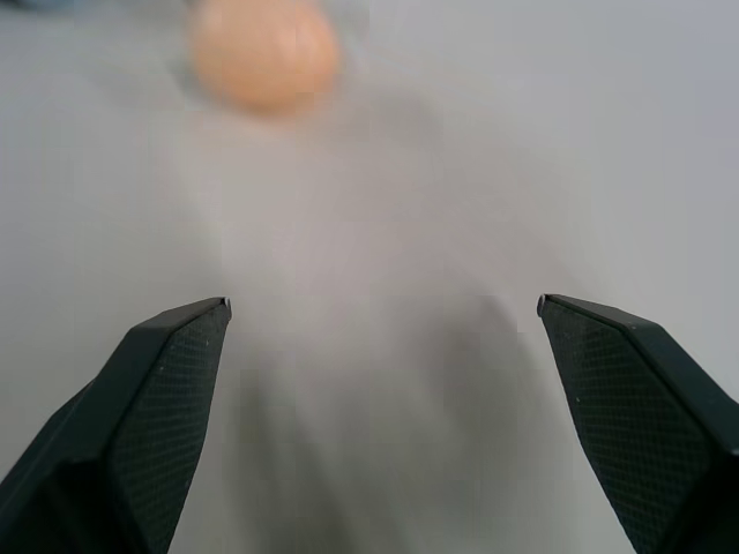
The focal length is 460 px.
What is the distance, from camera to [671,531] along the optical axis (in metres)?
0.061

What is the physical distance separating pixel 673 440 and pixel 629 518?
0.018 meters

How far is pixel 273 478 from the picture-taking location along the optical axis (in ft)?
0.320

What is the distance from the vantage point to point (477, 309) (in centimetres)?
11.4

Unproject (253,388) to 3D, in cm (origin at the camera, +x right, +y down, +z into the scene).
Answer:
(-2.6, 2.7, 10.5)

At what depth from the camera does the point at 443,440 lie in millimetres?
102

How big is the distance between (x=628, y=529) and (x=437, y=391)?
0.046 metres

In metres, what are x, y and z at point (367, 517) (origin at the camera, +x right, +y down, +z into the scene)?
(0.001, 0.051, 0.094)

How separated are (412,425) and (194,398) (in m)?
0.049

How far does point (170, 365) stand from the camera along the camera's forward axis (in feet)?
0.230

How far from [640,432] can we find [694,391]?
0.034ft

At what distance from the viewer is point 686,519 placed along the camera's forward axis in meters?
0.059

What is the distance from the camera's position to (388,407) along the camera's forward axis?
10.6 cm

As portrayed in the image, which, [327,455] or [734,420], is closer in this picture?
[734,420]

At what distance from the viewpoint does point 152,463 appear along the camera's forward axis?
63 millimetres

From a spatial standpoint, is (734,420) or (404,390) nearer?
(734,420)

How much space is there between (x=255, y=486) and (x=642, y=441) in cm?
7.4

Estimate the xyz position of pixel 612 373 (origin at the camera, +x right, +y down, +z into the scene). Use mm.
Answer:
(41, 17, 74)

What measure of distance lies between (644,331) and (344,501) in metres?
0.067

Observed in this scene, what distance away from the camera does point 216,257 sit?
4.79 inches
